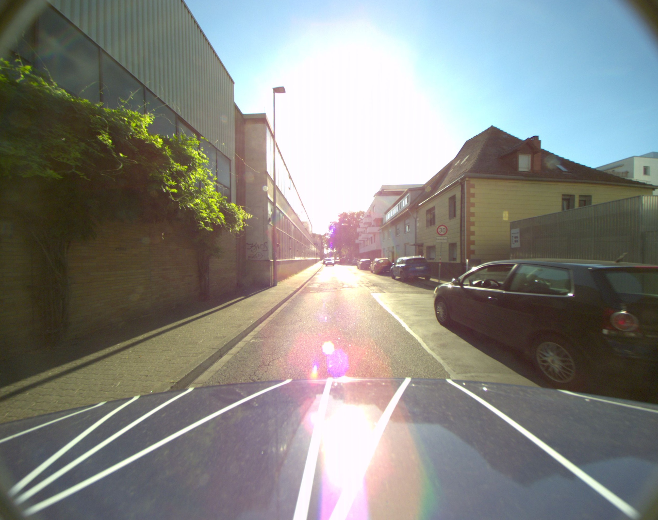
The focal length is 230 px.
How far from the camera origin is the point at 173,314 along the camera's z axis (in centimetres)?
626

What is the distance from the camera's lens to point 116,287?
481 cm

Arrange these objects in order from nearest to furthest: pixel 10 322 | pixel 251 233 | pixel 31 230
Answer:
pixel 10 322
pixel 31 230
pixel 251 233

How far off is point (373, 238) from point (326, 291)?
37762 mm

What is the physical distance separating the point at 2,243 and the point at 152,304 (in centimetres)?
283

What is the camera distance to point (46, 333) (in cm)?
354

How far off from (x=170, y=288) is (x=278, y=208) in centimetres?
892

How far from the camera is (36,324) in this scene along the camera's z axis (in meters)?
3.50

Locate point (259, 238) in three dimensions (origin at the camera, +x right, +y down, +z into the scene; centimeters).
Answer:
(-357, -122, 1161)

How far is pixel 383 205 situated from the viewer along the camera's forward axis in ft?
144

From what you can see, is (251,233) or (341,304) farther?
(251,233)

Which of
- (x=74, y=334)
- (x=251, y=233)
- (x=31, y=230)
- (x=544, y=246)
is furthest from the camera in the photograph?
(x=251, y=233)

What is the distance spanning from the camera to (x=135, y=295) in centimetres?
522

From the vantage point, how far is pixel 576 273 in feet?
8.30

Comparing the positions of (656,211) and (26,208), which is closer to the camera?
(26,208)

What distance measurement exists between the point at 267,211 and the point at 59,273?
8575mm

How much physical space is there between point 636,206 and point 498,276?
19.8 feet

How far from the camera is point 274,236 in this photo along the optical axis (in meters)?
12.0

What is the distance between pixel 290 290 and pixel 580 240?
1095 centimetres

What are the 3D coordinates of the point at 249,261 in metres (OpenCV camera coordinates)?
(-4.06, -0.05, 11.63)

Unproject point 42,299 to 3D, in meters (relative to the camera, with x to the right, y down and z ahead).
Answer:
(-4.38, 0.57, 3.52)

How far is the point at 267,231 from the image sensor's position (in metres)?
11.6

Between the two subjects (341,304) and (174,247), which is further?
(341,304)
